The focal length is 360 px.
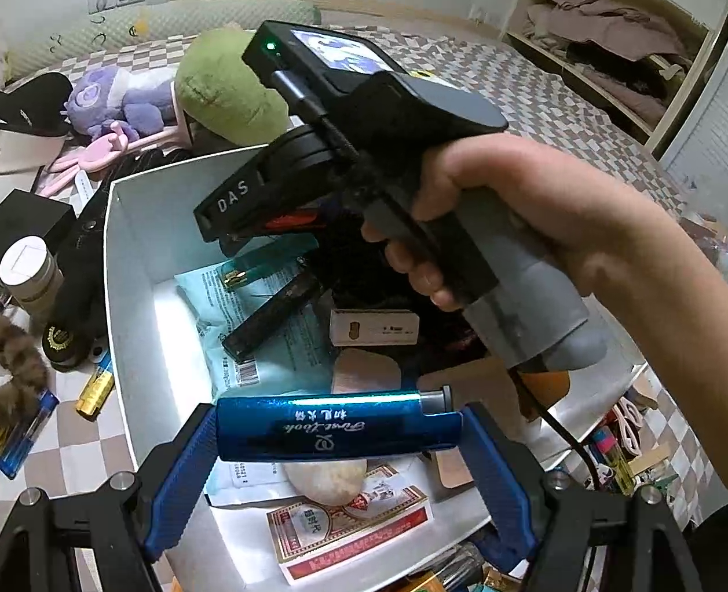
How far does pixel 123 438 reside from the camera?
20.0 centimetres

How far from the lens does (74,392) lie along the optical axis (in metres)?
0.206

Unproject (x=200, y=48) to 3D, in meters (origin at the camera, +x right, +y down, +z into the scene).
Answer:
(-0.169, -0.272, 0.287)

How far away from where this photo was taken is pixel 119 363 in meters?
0.128

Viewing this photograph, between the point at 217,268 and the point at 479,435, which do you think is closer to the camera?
the point at 479,435

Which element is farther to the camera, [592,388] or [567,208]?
[592,388]

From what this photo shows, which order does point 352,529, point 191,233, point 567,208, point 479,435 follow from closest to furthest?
point 479,435 → point 567,208 → point 352,529 → point 191,233

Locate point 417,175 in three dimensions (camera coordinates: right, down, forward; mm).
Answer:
(21, -46, 130)

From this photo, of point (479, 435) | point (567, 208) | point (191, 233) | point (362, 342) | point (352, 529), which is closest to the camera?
point (479, 435)

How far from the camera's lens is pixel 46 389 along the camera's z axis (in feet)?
0.625

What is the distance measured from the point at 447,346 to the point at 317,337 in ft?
0.299

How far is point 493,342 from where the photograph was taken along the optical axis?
145 millimetres

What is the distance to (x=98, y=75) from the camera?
31.7cm

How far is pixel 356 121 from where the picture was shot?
0.387 feet

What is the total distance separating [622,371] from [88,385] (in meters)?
0.410

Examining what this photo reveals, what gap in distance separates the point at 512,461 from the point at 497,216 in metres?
0.092

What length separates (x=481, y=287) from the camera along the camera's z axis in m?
0.140

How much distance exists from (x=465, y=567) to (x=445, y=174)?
242 millimetres

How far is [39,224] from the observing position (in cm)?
22.9

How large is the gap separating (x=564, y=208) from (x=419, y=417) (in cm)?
9.1

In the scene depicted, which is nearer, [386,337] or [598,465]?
[386,337]

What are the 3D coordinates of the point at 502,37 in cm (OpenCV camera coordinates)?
(64.9, -116.5, 120.5)

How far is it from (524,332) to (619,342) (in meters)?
0.159
